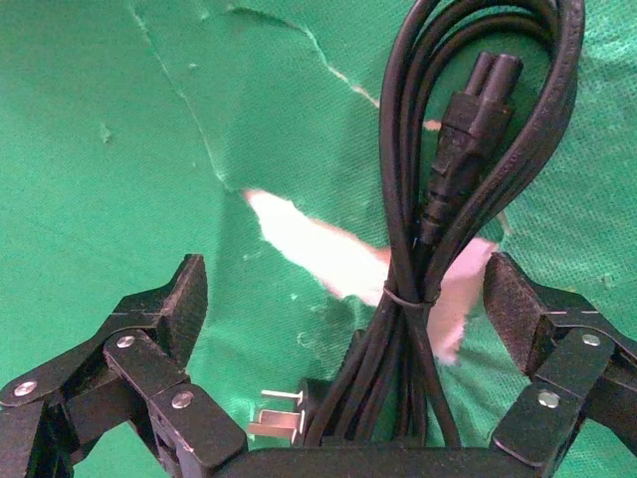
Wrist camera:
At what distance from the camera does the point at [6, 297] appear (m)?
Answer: 0.288
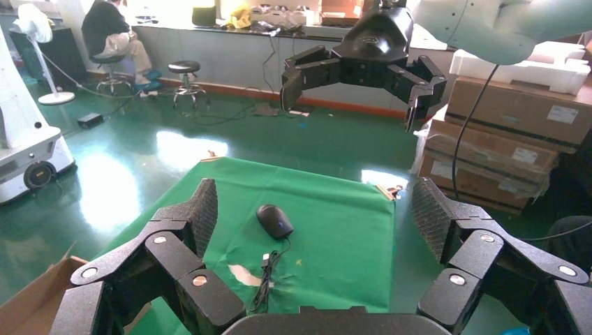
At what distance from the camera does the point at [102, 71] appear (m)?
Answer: 3.481
